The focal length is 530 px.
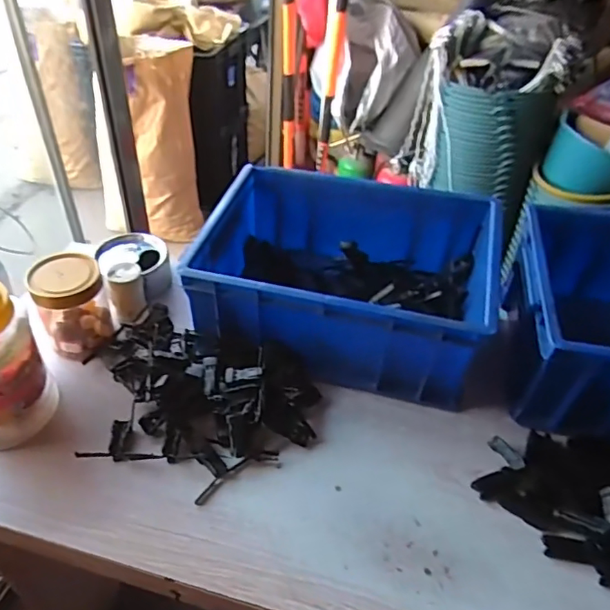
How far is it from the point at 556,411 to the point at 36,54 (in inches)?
89.55

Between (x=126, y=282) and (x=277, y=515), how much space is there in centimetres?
35.3

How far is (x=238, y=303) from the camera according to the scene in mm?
592

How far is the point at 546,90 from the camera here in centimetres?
146.8

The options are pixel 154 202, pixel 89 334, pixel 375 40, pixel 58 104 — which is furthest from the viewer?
pixel 58 104

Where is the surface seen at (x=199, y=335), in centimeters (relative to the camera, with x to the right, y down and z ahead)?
(-13.1, 3.9, 63.1)

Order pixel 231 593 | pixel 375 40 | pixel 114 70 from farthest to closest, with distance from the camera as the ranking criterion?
pixel 375 40 → pixel 114 70 → pixel 231 593

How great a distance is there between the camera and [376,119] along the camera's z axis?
1871 mm

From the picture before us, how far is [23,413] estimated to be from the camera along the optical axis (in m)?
0.53

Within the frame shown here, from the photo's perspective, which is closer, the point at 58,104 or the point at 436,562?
the point at 436,562

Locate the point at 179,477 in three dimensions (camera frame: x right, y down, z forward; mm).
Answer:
(-133, 182, 520)

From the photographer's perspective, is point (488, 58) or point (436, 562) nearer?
point (436, 562)

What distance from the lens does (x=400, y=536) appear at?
49.1cm

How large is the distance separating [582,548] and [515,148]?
4.172 feet

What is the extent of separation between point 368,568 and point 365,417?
0.17 m

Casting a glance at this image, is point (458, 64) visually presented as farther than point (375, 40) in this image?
No

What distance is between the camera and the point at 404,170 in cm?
178.0

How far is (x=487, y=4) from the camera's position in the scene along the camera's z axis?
1.71 meters

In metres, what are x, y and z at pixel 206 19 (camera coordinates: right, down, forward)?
(-0.375, -1.009, 2.070)

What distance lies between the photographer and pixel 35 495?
19.58 inches

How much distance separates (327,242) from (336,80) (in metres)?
1.18

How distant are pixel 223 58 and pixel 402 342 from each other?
1813 millimetres

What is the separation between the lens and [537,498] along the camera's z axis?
52.5 centimetres
